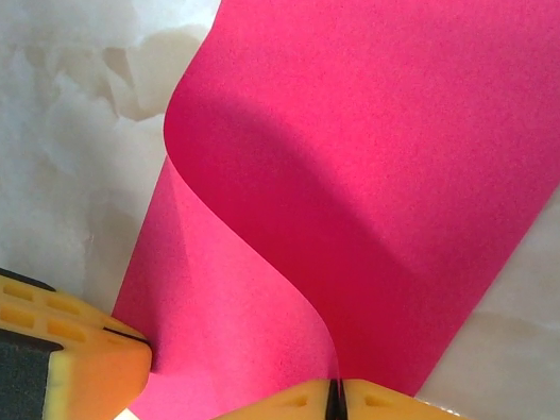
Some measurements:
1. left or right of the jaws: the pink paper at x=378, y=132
right
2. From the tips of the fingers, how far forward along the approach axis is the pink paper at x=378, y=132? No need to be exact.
approx. 33 mm
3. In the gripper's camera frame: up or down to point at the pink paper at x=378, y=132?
up
